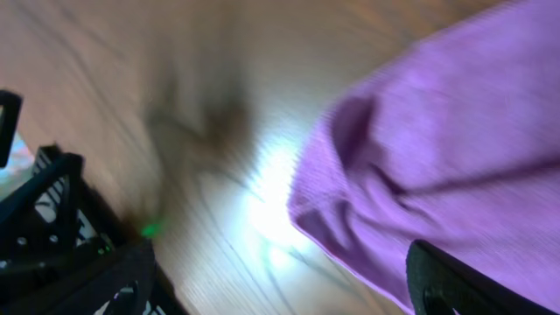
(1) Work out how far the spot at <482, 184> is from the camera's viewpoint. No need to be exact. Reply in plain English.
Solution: I'd estimate 20cm.
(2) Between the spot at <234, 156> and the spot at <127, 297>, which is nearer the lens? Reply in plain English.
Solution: The spot at <127, 297> is the nearer one.
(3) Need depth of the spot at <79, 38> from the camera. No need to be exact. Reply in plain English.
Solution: Roughly 37cm.
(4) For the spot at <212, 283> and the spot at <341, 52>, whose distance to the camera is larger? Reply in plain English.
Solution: The spot at <212, 283> is further.
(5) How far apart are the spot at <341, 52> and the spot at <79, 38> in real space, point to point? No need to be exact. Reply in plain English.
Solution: Around 36cm, point to point.
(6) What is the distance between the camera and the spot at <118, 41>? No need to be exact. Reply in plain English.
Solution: 34cm.
